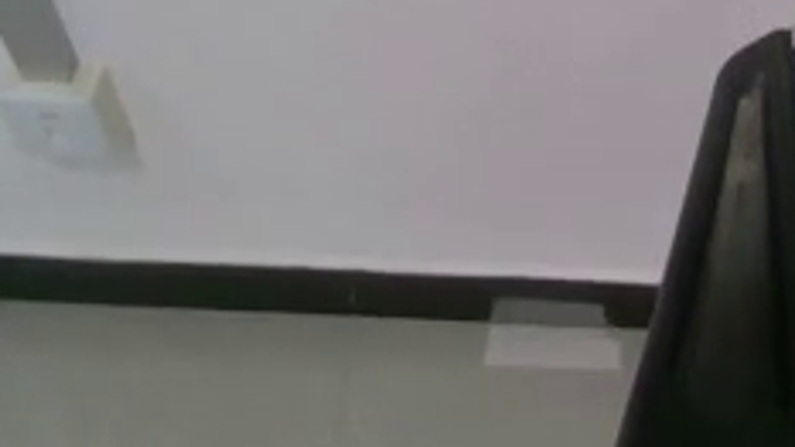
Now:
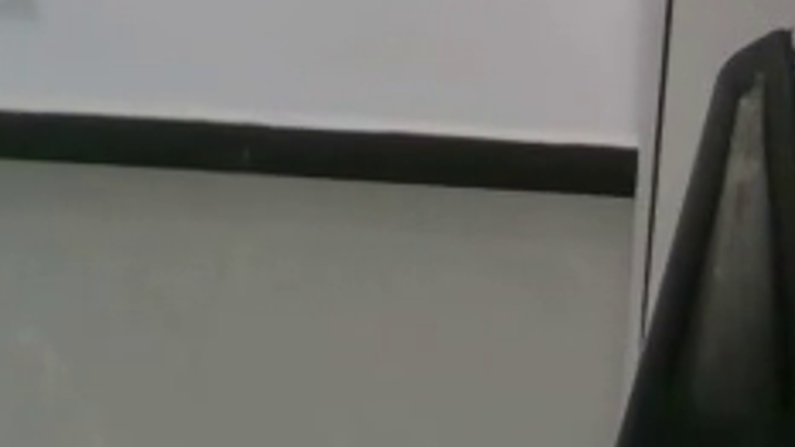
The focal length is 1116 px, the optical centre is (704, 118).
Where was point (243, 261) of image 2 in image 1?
[359, 420]
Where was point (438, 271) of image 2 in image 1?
[566, 427]
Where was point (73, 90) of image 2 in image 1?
[176, 240]
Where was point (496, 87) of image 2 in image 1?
[631, 235]
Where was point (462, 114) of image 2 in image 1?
[591, 260]
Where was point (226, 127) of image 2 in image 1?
[338, 276]
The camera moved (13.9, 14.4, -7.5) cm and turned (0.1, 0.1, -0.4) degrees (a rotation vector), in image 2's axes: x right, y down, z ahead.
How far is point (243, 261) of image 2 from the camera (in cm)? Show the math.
In image 1: (359, 420)
Lens distortion: small
Corrected for the turn = (359, 420) rotated by (-0.1, -0.1, 0.4) degrees = (355, 420)
Parallax in y = 420 - 261 = 159 px
Pixels from centre = 420 - 118 = 302 px
Depth = (focal length × move down - pixels from centre × move ahead) / parallax = (1116 × 14.4 - 302 × (-7.5)) / 159 = (16070.4 - (-2265)) / 159 = 18335.4 / 159 = 115.3 cm
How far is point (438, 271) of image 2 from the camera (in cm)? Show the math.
In image 1: (566, 427)
Lens distortion: small
Corrected for the turn = (566, 427) rotated by (-0.1, -0.1, 0.4) degrees = (562, 428)
Parallax in y = 428 - 271 = 157 px
Pixels from centre = 428 - 118 = 310 px
Depth = (focal length × move down - pixels from centre × move ahead) / parallax = (1116 × 14.4 - 310 × (-7.5)) / 157 = (16070.4 - (-2325)) / 157 = 18395.4 / 157 = 117.2 cm
